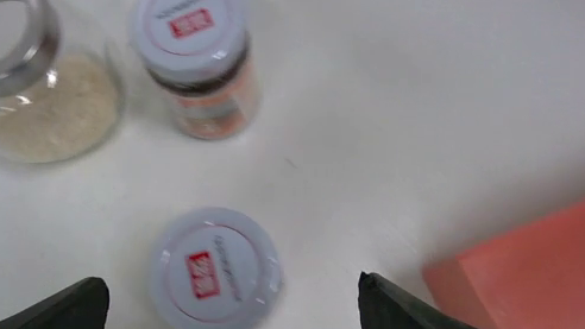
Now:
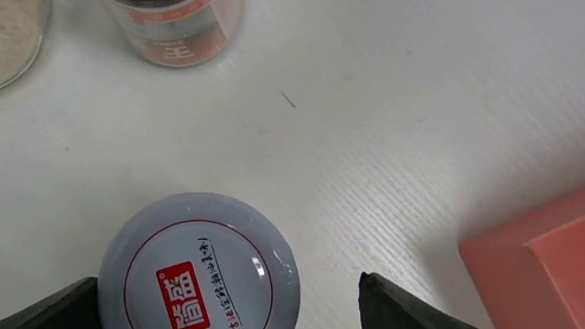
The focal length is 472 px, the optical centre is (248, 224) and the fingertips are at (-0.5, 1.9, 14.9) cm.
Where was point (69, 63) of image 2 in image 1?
[133, 135]
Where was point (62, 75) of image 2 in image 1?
[128, 143]
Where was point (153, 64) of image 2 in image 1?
[192, 136]
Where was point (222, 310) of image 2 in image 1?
[228, 283]
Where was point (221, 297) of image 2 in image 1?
[228, 275]
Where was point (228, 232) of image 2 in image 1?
[234, 233]
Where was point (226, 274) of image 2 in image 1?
[232, 260]
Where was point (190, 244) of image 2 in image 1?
[209, 240]
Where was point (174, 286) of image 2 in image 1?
[196, 266]
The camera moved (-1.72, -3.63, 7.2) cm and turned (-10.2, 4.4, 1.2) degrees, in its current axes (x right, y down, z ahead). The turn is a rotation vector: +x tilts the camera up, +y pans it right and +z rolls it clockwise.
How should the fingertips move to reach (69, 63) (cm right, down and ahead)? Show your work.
Match in image 1: (133, 135)
Lens distortion: small, but the point shifts too little to triangulate reliably
Estimated depth ≈ 23.6 cm
Right of the camera = (x − centre x) × depth / focal length = (69 − 248) × 23.6 / 472 = -9.0 cm
Down from the camera = (y − centre y) × depth / focal length = (63 − 224) × 23.6 / 472 = -8.1 cm
From the fingertips = (right, down, depth) − fingertips = (-9.0, -8.1, 23.6) − (-0.5, 1.9, 14.9) = (-8.5, -10.0, 8.7) cm
If I closed now, would that point be between the fingertips? no
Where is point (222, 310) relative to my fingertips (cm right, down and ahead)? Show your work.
Match in image 1: (228, 283)
Lens distortion: small
Corrected for the turn = (228, 283) rotated by (10.2, -4.4, -1.2) degrees = (192, 199)
Shift in y = 199 − 310 = -111 px
Pixels from centre = 199 − 224 = -25 px
Depth = (focal length × move down − pixels from centre × move ahead) / shift = (472 × (-3.63) − (-25) × 7.2) / (-111) = (-1713.36 − (-180)) / (-111) = -1533.36 / (-111) = 13.8 cm
Right of the camera = (x − centre x) × depth / focal length = (222 − 248) × 13.8 / 472 = -0.8 cm
Down from the camera = (y − centre y) × depth / focal length = (310 − 224) × 13.8 / 472 = 2.5 cm
From the fingertips = (right, down, depth) − fingertips = (-0.8, 2.5, 13.8) − (-0.5, 1.9, 14.9) = (-0.3, 0.6, -1.1) cm
If I closed now, would that point be between the fingertips? yes
